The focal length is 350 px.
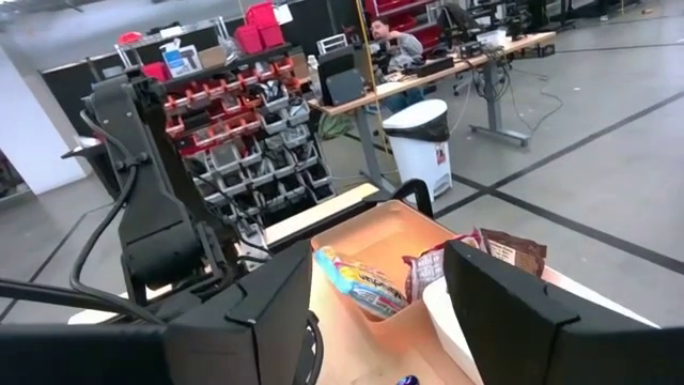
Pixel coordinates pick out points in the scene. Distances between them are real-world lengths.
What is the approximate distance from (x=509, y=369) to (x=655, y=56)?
16.907ft

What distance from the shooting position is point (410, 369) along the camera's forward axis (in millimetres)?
417

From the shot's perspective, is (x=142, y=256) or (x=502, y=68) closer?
(x=142, y=256)

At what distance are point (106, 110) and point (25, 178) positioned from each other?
582.8 centimetres

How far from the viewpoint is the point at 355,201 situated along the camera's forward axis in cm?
83.5

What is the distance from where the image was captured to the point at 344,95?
2279 millimetres

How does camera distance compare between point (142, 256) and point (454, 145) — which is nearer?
point (142, 256)

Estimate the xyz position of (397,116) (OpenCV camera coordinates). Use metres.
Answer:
(0.366, -0.539, 2.365)

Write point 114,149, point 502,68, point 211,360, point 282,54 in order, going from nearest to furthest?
point 211,360 → point 114,149 → point 282,54 → point 502,68

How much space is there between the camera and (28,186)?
4.698 metres

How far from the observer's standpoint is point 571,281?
36.5 centimetres

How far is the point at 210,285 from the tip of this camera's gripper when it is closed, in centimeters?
25.0

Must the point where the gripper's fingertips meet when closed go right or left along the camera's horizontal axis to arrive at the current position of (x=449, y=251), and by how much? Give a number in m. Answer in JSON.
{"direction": "right", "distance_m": 0.021}

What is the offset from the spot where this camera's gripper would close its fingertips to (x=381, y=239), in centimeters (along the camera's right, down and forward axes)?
(6.2, 6.8, 56.3)

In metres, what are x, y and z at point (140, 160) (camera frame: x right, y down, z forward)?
(-0.207, -0.034, 0.349)

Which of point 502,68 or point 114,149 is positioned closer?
point 114,149

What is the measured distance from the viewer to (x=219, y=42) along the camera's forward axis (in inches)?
82.98

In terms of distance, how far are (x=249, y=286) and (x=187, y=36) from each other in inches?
159.17

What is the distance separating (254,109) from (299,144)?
14.21 inches

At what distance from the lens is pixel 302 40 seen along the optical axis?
182.35 inches

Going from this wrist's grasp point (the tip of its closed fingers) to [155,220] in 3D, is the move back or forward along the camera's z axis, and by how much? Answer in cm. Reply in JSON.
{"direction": "forward", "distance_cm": 21.5}

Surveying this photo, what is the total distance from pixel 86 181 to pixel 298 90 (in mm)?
4679

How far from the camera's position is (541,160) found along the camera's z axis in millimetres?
2474

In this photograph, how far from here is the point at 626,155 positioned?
2234mm

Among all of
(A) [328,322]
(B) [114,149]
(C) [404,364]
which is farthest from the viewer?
(A) [328,322]

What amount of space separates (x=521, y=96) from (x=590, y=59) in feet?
4.487

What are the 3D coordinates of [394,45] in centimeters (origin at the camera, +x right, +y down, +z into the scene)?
(45.6, -132.8, 305.9)
